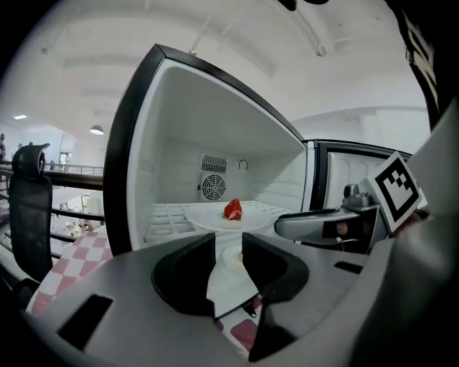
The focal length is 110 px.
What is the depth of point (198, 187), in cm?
31.2
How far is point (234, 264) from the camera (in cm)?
29.7
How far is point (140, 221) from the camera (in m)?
0.09
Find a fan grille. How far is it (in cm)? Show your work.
Position in the image: (214, 188)
Edge pixels: (204, 196), (222, 178)
Size in pixels = √((222 - 204)² + (196 - 178)²) = 25 px
Physical size ≈ 8.0 cm
Distance from the camera = focal length · physical size / size in pixels = 110 · 8.0 / 25 = 35.2 cm
